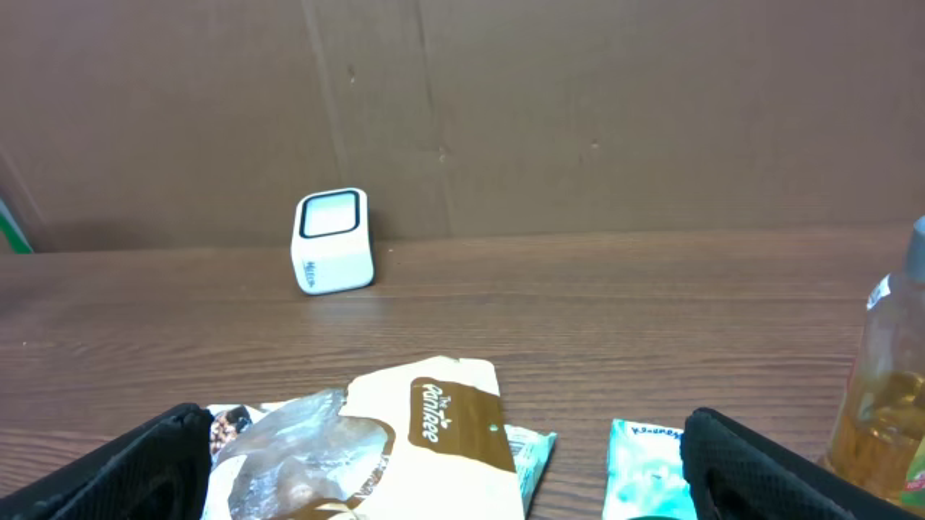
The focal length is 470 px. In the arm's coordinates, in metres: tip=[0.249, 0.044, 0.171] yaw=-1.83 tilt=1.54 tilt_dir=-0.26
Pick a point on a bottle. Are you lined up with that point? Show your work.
Bottle: at (875, 455)
Spot straight below the gripper: below the picture
Error right in the picture ≈ 0.184 m
Error up in the picture ≈ 0.088 m
Picture right, in the arm's axes = (cos(yaw), sin(yaw)) = (cos(-1.83), sin(-1.83)) = (-0.256, -0.967)
Picture up, in the arm's axes = (-sin(yaw), cos(yaw)) = (0.967, -0.256)
Move = error right * picture right + error up * picture up = 0.184 * (-0.256, -0.967) + 0.088 * (0.967, -0.256) = (0.038, -0.200) m
Goal = tip + move = (0.249, 0.044) + (0.038, -0.200) = (0.287, -0.156) m
Length of the move = sqrt(0.038^2 + (-0.200)^2) = 0.204 m
Lined up (within 0.02 m)? 0.204 >= 0.02, so no
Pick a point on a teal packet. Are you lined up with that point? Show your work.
Teal packet: at (646, 484)
Spot straight below the gripper: below the picture
Error right in the picture ≈ 0.082 m
Error up in the picture ≈ 0.101 m
Picture right, in the arm's axes = (cos(yaw), sin(yaw)) = (cos(-1.83), sin(-1.83)) = (-0.256, -0.967)
Picture up, in the arm's axes = (-sin(yaw), cos(yaw)) = (0.967, -0.256)
Move = error right * picture right + error up * picture up = 0.082 * (-0.256, -0.967) + 0.101 * (0.967, -0.256) = (0.077, -0.105) m
Goal = tip + move = (0.249, 0.044) + (0.077, -0.105) = (0.326, -0.061) m
Length of the move = sqrt(0.077^2 + (-0.105)^2) = 0.130 m
Lined up (within 0.02 m)? 0.130 >= 0.02, so no
